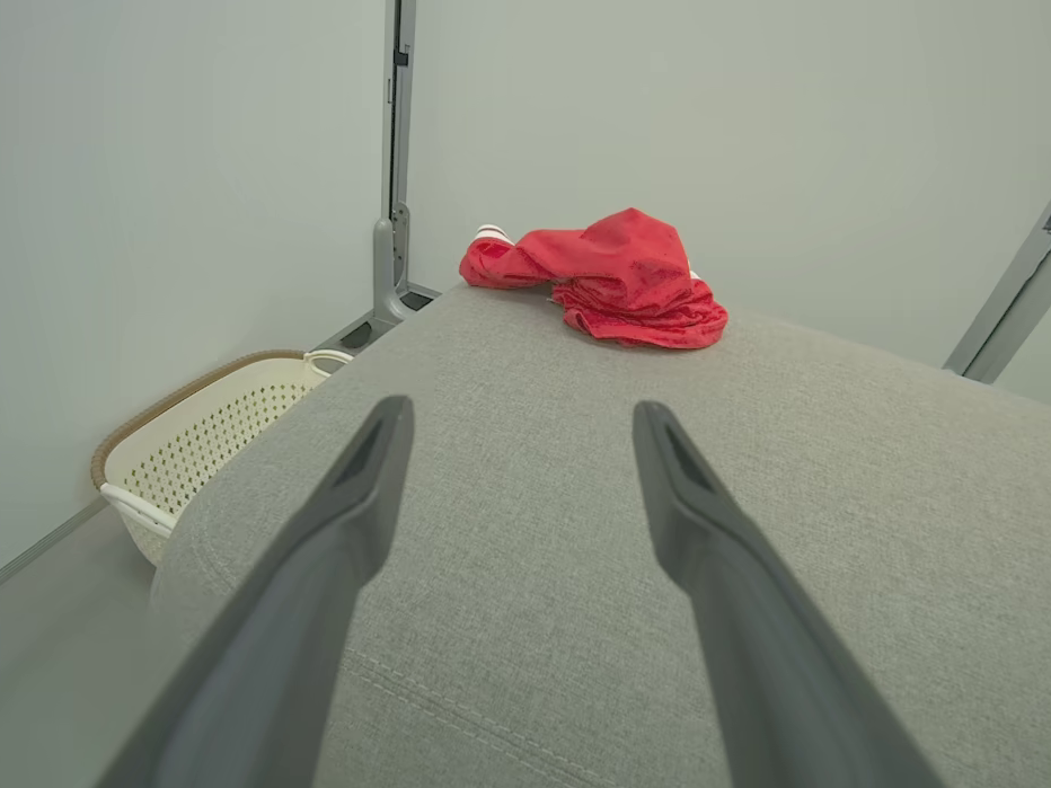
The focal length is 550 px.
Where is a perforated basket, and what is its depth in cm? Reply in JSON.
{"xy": [162, 454], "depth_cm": 63.2}
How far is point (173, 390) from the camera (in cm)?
65.3
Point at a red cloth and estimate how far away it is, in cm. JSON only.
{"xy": [634, 300], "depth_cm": 43.8}
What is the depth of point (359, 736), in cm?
24.4
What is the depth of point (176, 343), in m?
0.636
